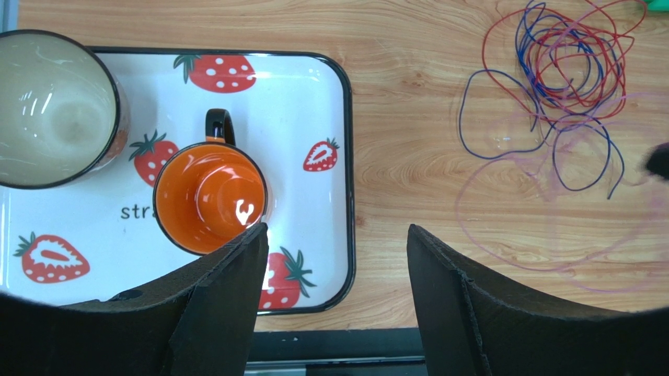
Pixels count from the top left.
1. Say how far the orange mug at 210,196 is from the pale bowl at 55,110. Reply in plain English.
Close to 16.1 centimeters.
2. Would the spot at pixel 298,142 be more than 18 centimeters from the camera in this shot?
Yep.
3. What's the depth of the orange mug at 210,196 in this frame? Reply in plain English.
That's 33.7 centimeters.
4. How far would I have to move to get from the spot at pixel 8,153 to the spot at pixel 429,140 in a straight line? Reply in plain English.
Estimated: 38.7 centimeters.
5. the white strawberry tray at 349,156 further than 87 centimeters from cam
Nope.
6. Give me the range from the camera to the pale bowl at 55,110. Reply in plain English.
About 31.3 centimeters.
7. Need depth of the spot at pixel 568,237 from the camera. Reply in plain English.
Around 39.4 centimeters.
